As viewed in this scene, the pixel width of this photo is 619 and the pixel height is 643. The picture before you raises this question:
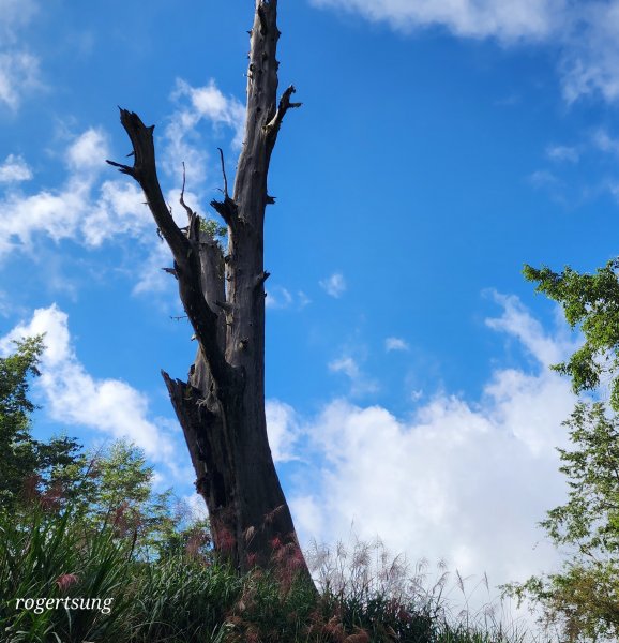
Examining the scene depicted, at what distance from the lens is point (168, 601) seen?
464 cm

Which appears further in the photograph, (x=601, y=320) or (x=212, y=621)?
(x=601, y=320)

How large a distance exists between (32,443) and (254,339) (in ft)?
64.9

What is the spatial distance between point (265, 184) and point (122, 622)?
664 centimetres

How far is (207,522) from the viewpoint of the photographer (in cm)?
801

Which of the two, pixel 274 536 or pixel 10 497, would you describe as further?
pixel 10 497

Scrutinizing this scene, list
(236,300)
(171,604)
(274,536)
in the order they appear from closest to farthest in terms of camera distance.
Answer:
(171,604), (274,536), (236,300)

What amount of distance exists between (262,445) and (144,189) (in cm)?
325

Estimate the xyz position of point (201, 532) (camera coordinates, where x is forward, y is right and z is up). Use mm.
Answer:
(5582, -952, -1862)

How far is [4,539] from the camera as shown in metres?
3.94

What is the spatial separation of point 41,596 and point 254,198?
6.44 metres

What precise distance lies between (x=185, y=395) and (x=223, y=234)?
934 cm

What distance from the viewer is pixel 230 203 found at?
27.6 ft

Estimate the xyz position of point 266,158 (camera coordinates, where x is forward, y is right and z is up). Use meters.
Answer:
(9.39, -0.65, 2.43)

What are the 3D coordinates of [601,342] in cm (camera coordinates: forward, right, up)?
(1554, 719, -51)

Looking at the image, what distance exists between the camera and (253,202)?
29.9ft

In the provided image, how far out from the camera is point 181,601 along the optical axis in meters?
4.73

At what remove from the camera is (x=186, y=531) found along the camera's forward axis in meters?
6.73

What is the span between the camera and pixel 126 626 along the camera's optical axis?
13.4 ft

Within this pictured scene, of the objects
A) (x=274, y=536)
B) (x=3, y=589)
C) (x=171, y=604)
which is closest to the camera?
(x=3, y=589)

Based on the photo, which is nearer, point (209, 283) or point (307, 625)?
point (307, 625)

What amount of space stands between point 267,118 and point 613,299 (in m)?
11.1

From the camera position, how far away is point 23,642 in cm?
338
